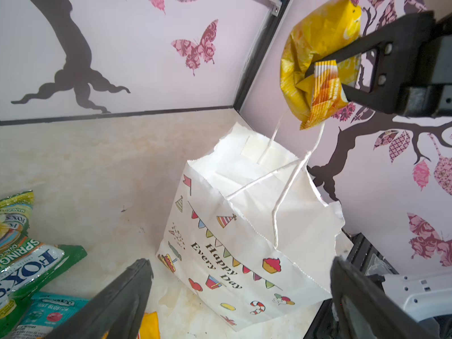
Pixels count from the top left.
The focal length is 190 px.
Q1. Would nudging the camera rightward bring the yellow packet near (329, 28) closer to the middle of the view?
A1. yes

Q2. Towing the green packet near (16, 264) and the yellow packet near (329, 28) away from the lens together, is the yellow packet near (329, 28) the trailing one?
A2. yes

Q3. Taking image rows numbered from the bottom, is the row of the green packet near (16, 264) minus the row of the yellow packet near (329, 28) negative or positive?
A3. negative

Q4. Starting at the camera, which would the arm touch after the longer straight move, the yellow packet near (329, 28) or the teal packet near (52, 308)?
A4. the teal packet

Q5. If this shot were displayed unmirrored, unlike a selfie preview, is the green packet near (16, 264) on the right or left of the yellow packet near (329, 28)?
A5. left

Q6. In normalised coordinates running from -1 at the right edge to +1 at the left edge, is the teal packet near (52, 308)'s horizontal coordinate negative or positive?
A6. positive

